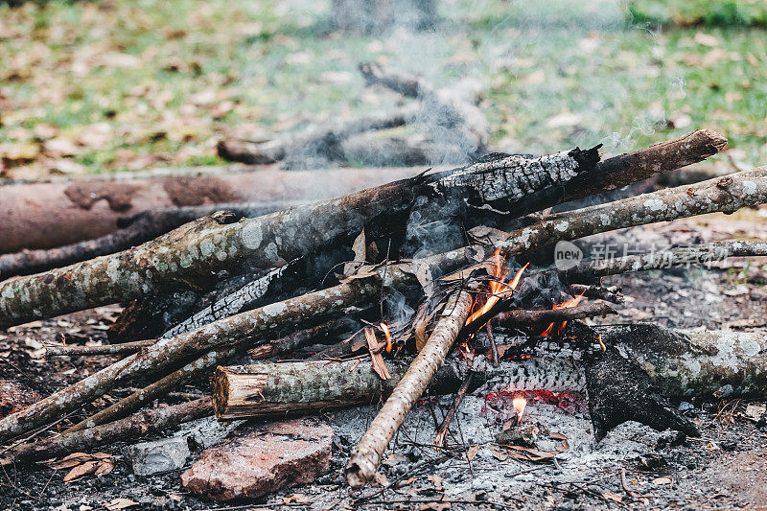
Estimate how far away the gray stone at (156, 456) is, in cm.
262.1
